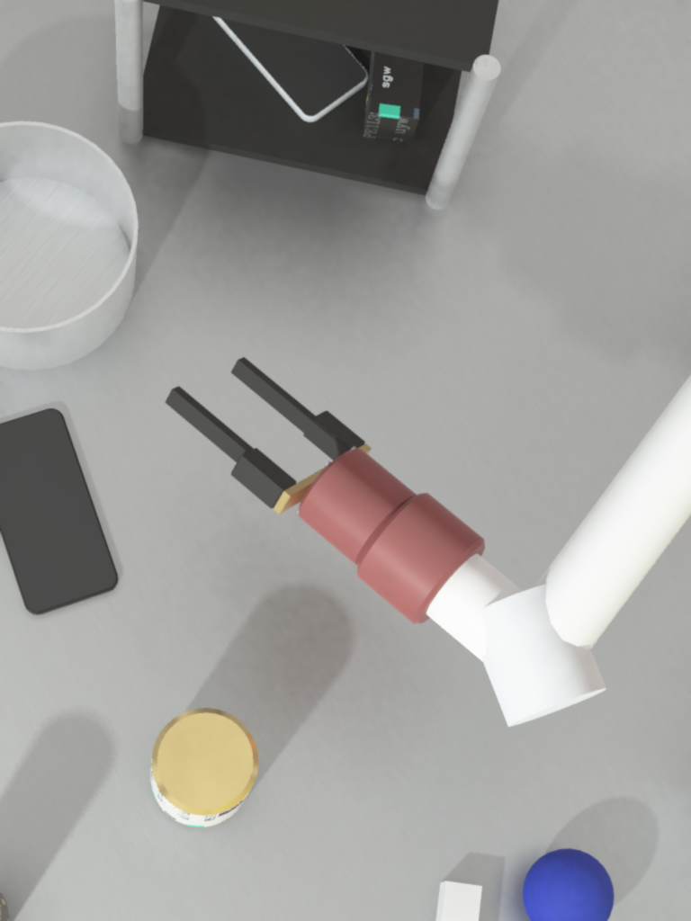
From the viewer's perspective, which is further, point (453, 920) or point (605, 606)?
point (453, 920)

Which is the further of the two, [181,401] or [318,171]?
[318,171]

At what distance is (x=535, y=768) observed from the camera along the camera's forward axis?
4.606 ft

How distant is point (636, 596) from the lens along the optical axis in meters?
1.449

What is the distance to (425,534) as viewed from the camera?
1.171m

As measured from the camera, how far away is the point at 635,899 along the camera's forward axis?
54.54 inches

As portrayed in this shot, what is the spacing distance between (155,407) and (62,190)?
0.644ft

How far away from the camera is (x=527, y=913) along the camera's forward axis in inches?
52.77

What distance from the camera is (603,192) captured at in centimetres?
154.0

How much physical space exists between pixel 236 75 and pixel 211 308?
20.1 centimetres

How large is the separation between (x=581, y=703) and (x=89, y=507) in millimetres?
407

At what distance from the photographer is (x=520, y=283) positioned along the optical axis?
1.510m

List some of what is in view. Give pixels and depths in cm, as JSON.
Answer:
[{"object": "can", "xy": [203, 766], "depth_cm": 126.9}, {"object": "ball", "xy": [568, 888], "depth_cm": 131.7}]

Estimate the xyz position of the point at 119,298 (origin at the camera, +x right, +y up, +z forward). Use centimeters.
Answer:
(-17.2, 12.4, 140.4)

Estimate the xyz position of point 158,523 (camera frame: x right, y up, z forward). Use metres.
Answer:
(-0.144, -0.048, 1.424)

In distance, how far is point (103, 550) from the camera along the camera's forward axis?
4.612 feet

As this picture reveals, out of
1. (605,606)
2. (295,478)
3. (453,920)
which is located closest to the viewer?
(605,606)

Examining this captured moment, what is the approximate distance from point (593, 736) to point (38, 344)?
20.36 inches
